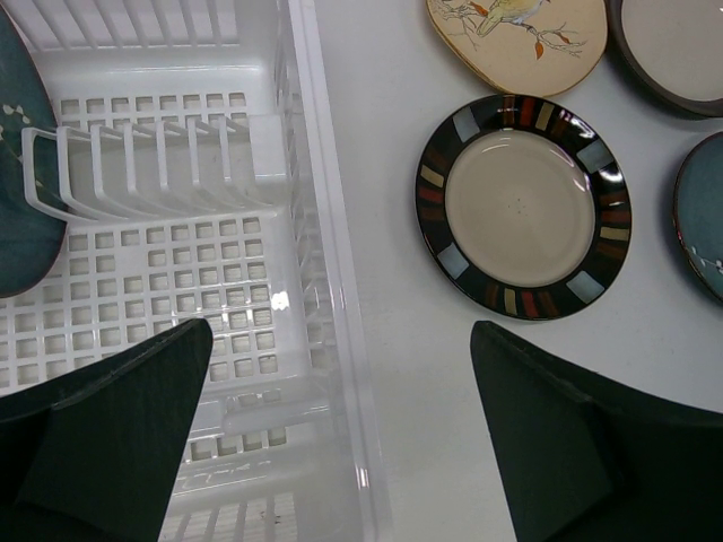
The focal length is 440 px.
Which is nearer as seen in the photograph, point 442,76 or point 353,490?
point 353,490

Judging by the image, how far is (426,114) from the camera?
436 mm

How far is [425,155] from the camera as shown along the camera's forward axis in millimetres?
401

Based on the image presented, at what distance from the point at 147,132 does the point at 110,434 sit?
1.160ft

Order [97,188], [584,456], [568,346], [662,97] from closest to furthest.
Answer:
[584,456] → [97,188] → [568,346] → [662,97]

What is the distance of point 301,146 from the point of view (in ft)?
0.92

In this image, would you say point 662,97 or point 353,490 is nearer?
point 353,490

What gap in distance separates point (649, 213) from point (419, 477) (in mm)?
359

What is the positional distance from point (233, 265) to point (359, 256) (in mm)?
111

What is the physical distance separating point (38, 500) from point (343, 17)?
1.559ft

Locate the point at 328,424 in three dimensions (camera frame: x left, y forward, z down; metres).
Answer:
(0.018, 0.281, 0.093)

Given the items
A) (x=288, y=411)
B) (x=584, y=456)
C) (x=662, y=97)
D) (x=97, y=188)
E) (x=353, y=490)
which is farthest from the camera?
(x=662, y=97)

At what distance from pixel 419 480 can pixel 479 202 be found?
0.26 meters

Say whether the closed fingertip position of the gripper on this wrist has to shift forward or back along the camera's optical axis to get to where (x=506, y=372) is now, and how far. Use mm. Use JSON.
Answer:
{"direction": "back", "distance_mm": 34}

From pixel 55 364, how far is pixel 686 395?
570mm

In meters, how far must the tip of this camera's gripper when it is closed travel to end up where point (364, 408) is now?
0.11

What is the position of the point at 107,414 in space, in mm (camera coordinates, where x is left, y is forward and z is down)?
(51, 89, 28)

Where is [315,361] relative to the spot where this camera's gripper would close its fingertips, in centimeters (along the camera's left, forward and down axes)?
(2.5, 17.7, 4.5)

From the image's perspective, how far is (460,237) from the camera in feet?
1.34

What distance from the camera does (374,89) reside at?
0.43 m

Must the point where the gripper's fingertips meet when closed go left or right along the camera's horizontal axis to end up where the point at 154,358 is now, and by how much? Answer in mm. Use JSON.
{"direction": "left", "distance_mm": 45}

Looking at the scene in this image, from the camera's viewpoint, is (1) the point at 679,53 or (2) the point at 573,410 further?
(1) the point at 679,53

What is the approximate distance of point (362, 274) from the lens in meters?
0.40

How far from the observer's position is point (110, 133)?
14.41 inches

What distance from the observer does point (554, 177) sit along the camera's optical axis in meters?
0.44

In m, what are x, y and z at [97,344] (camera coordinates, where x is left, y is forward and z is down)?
(0.203, 0.343, 0.053)

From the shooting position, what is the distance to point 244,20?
1.181 feet
